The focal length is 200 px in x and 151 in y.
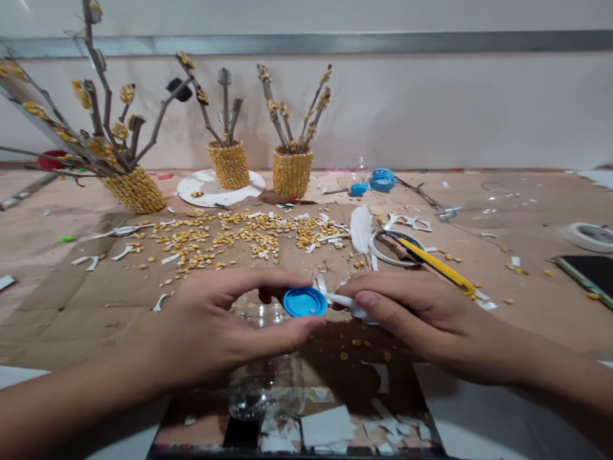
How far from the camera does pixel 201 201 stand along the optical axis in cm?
40.6

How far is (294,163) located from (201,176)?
0.277 metres

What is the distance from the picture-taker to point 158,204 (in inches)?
14.54

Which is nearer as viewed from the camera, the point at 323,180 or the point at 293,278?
the point at 293,278

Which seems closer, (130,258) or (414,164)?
(130,258)

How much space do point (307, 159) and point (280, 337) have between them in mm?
352

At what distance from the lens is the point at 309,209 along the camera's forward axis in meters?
0.415

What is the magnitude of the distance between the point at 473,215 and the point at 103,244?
70.3cm

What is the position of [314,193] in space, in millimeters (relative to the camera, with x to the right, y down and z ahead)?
(16, -111, 467)

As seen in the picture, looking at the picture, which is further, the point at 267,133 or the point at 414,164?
the point at 414,164

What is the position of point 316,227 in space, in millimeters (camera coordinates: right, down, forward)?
(16, -5, 373)

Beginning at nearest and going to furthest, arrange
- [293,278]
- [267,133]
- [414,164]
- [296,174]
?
[293,278] < [296,174] < [267,133] < [414,164]

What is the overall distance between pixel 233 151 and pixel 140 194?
20.3 centimetres

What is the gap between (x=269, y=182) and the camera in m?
0.489

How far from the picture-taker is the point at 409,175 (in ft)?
1.887

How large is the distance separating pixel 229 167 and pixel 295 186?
14.7cm

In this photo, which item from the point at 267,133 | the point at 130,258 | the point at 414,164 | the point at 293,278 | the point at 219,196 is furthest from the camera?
the point at 414,164

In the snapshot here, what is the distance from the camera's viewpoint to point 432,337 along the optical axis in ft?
0.451

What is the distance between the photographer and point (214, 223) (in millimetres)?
358

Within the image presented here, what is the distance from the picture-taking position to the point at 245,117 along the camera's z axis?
443 millimetres

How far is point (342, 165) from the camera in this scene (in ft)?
1.822

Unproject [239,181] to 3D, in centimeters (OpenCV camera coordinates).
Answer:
(-15.3, -14.4, 43.6)

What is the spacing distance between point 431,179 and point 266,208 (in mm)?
447
